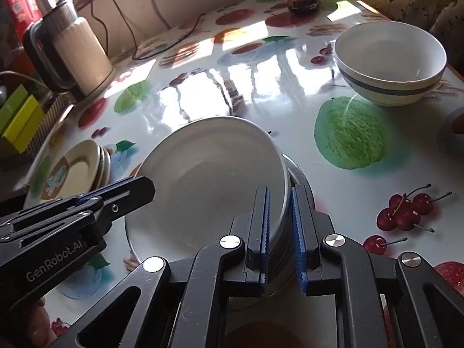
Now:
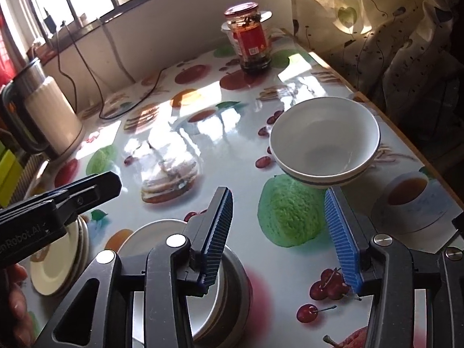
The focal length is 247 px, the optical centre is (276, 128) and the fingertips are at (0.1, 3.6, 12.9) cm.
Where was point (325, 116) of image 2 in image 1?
[388, 37]
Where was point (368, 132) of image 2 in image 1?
[434, 52]
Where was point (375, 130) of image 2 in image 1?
[441, 51]
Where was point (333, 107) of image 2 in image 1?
[395, 30]
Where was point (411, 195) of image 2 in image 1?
out of view
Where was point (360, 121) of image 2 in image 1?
[424, 43]
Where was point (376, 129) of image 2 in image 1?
[442, 51]
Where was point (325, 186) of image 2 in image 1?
[393, 99]
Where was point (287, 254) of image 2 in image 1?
[349, 177]
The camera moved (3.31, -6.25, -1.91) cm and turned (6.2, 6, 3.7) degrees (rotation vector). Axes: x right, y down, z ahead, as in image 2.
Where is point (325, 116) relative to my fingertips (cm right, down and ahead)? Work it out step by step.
In image 1: (388, 37)
Lens distortion: too large to triangulate
Estimated depth ≈ 27.4 cm
Right of the camera = (x − centre x) × depth / focal length = (325 − 276) × 27.4 / 247 = 5.4 cm
Down from the camera = (y − centre y) × depth / focal length = (116 − 128) × 27.4 / 247 = -1.3 cm
From the fingertips = (right, down, depth) − fingertips = (5.4, -1.3, 27.4) − (0.1, 3.6, 12.9) = (5.3, -4.9, 14.5) cm
Between the fingers? no
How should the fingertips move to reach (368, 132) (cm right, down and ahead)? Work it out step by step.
In image 1: (434, 52)
Lens distortion: too large to triangulate
Estimated depth ≈ 24.1 cm
Right of the camera ≈ 9.5 cm
Down from the camera ≈ 0.4 cm
From the fingertips = (right, down, depth) − fingertips = (9.5, 0.4, 24.1) − (0.1, 3.6, 12.9) = (9.4, -3.2, 11.2) cm
Between the fingers? no
